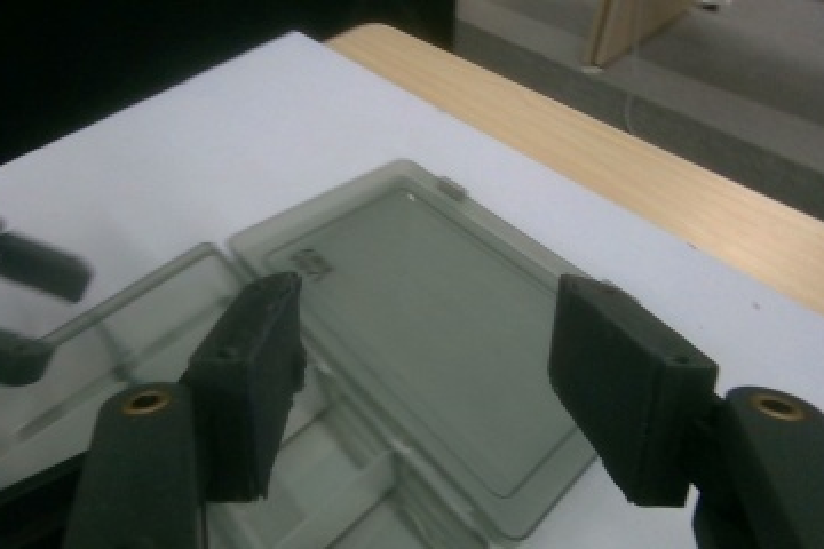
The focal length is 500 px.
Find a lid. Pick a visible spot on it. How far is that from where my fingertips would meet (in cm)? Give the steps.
Where the fingertips would meet: pixel (420, 303), depth ≈ 11.2 cm
Lid: pixel (431, 291), depth ≈ 27.8 cm
Ahead = object depth - fingertip depth = 27.8 - 11.2 = 16.6 cm
Right of the fingertips ≈ 1.9 cm
Down from the fingertips ≈ 0.3 cm
Distance = √(ahead² + right² + down²) = √(16.6² + 1.9² + 0.3²) = 16.7 cm
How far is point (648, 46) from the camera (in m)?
1.75
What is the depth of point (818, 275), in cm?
29.1
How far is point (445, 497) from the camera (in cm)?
17.0
